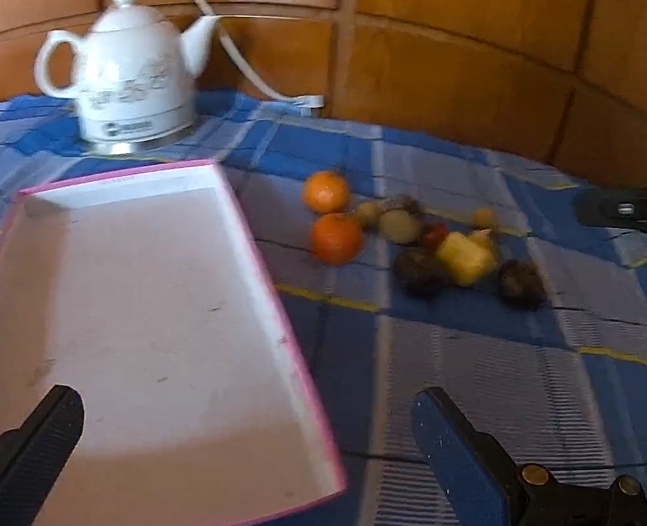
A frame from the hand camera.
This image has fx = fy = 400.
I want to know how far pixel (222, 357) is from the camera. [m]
0.216 m
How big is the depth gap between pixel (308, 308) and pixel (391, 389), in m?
0.039 m
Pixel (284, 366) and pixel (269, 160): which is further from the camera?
pixel (269, 160)
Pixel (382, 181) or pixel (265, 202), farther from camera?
pixel (382, 181)
